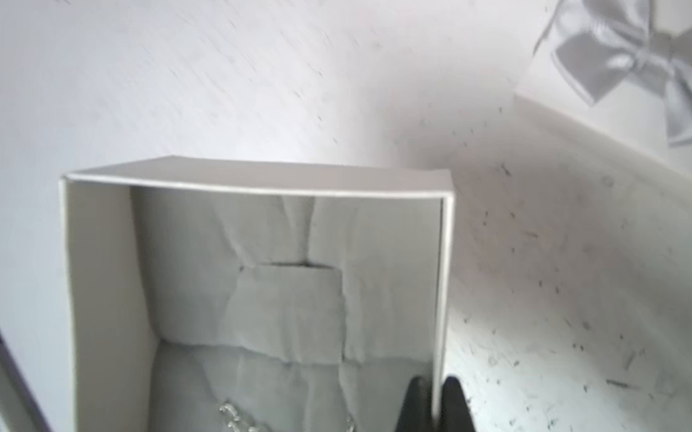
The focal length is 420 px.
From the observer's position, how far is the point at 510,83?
0.153 m

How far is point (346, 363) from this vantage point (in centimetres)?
13.1

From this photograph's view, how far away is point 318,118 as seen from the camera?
0.605 ft

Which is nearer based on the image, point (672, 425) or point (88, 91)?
point (672, 425)

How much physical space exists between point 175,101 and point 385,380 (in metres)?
0.154

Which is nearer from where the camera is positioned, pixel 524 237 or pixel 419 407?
pixel 419 407

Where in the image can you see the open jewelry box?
(95, 308)

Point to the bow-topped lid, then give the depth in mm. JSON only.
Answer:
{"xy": [676, 72], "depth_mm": 106}

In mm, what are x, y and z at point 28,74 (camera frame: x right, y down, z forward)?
(-157, -69, 246)

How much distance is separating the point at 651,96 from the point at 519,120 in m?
0.048

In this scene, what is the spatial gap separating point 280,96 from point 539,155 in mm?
113

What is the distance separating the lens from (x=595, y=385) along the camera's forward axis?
14.5cm

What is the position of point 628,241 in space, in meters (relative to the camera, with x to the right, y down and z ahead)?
(0.102, 0.009, 0.138)

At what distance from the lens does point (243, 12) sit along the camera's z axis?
7.79 inches

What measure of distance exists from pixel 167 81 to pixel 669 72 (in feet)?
0.682

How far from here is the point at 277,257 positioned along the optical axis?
0.433ft

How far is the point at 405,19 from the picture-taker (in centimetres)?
16.9

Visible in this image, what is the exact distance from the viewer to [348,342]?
0.131 meters

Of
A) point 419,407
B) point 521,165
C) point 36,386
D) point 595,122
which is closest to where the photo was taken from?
point 419,407
